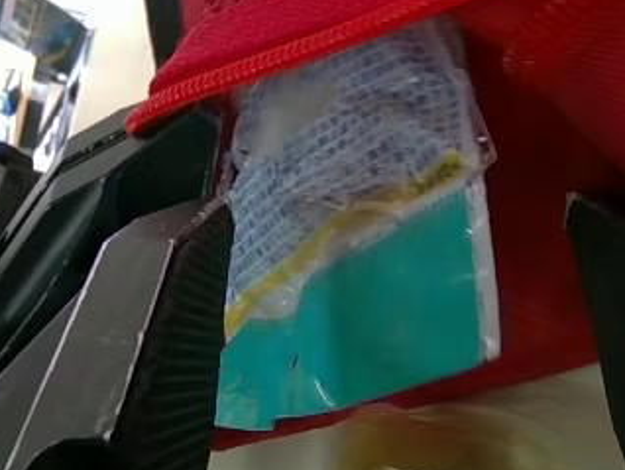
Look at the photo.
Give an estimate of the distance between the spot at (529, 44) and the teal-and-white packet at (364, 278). 4.4 cm
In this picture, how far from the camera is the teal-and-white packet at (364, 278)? 11.2 cm
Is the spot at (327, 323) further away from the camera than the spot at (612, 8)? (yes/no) yes
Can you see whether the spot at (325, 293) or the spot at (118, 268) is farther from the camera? the spot at (325, 293)
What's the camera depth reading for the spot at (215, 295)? 9.5 cm
